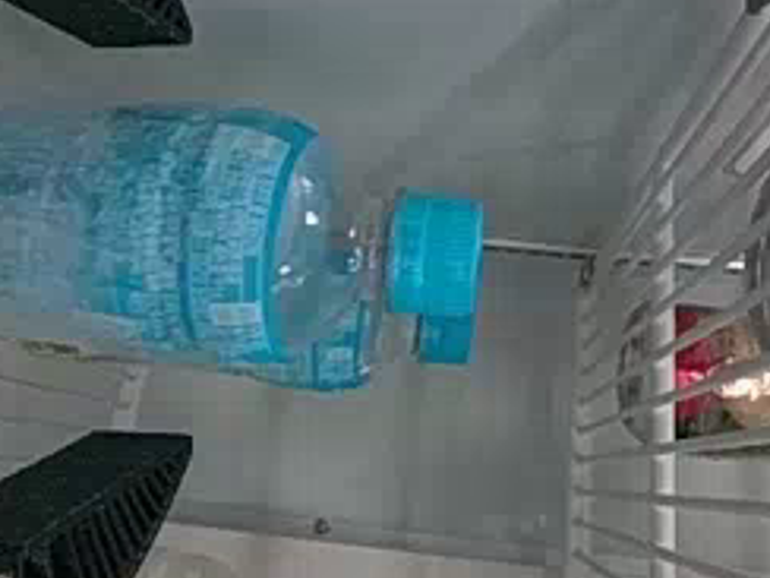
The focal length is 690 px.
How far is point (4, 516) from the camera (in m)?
0.12
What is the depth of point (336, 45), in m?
0.25
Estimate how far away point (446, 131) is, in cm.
31.1
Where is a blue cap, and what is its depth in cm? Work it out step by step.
Position in the image: (433, 257)
Opposite edges: (429, 314), (440, 198)
Size in pixels = sqrt((440 - 429)^2 + (314 - 198)^2) = 117 px
True size ≈ 2.9 cm
Distance from the camera = focal length * true size / size in pixels = 690 * 2.9 / 117 = 17.1 cm
